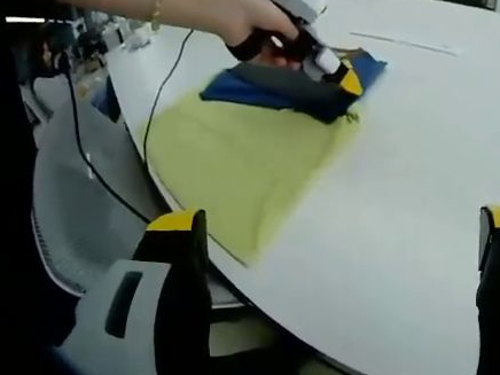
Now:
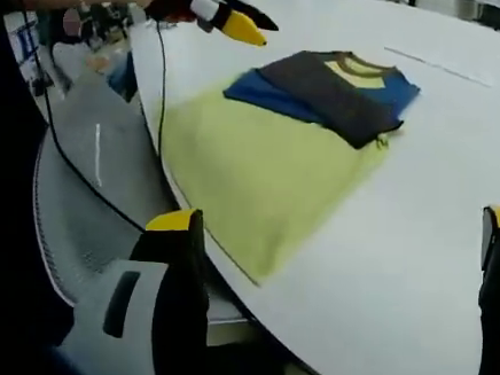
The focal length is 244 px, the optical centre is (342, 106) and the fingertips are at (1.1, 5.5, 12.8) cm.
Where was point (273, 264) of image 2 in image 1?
[257, 243]
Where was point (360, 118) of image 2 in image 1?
[330, 99]
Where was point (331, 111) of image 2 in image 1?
[301, 97]
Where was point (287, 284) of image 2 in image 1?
[275, 264]
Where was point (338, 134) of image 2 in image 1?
[309, 115]
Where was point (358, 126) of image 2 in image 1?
[328, 106]
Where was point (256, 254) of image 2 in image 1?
[242, 237]
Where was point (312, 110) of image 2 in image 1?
[283, 98]
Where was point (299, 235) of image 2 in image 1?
[281, 214]
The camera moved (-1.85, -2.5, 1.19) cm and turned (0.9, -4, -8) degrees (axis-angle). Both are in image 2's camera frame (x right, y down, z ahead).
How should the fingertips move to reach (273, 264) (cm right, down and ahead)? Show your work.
Same point in image 1: (257, 243)
Lens distortion: too large to triangulate
Depth ≈ 18.9 cm
Right of the camera ≈ -6.5 cm
Down from the camera ≈ 15.0 cm
Offset = (right, down, depth) − fingertips = (-6.5, 15.0, 18.9) − (1.1, 5.5, 12.8) = (-7.6, 9.5, 6.1) cm
If I closed now, would that point be between the fingertips? no
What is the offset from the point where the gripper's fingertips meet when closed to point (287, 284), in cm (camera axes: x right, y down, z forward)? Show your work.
Same point in image 1: (275, 264)
Lens distortion: too large to triangulate
Depth ≈ 17.3 cm
Right of the camera ≈ -5.0 cm
Down from the camera ≈ 16.2 cm
Offset = (right, down, depth) − fingertips = (-5.0, 16.2, 17.3) − (1.1, 5.5, 12.8) = (-6.1, 10.7, 4.5) cm
If I closed now, would that point be between the fingertips? no
